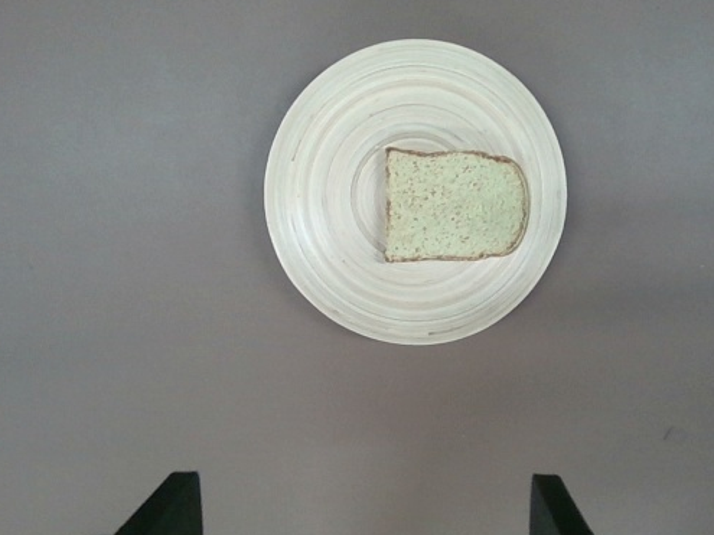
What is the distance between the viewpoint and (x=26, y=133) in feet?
2.002

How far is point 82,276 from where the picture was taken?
63.5 cm

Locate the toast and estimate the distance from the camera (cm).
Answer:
(455, 204), 57.1 cm

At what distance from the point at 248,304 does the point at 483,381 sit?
11.10 inches

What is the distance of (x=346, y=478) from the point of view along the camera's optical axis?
0.663 meters

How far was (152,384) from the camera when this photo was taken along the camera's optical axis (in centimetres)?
65.4

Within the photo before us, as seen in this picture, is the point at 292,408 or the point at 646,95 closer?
the point at 646,95

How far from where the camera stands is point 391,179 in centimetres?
57.5

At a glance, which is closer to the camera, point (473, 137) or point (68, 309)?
point (473, 137)

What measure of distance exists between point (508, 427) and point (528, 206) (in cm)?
26.4

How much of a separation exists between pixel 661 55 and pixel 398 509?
58.8 cm

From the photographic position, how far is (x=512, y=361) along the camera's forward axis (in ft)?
2.064

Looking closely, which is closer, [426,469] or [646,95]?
[646,95]

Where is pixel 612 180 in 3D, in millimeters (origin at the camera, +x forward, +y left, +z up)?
(588, -276, 94)

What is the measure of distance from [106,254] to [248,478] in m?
0.305

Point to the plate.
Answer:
(326,232)

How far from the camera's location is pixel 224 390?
0.652 m

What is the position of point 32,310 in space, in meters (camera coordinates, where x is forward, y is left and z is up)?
(0.645, 0.359, -0.049)

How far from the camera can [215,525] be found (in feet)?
2.243
